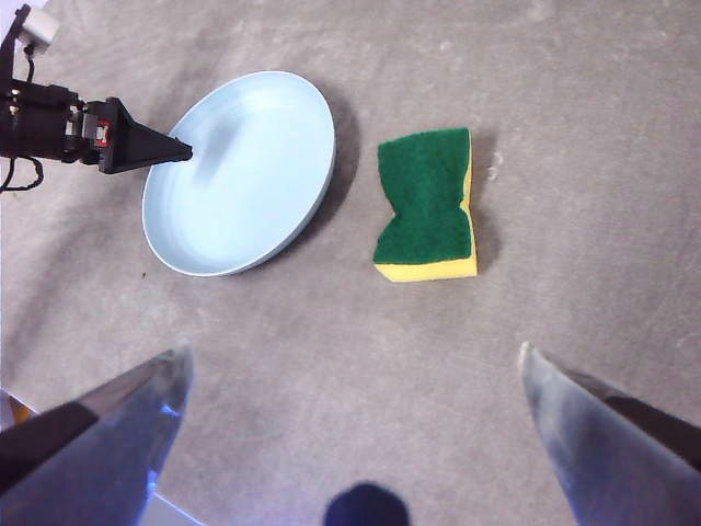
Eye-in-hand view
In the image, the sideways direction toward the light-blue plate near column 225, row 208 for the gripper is left.
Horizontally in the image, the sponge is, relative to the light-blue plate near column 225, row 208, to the right.
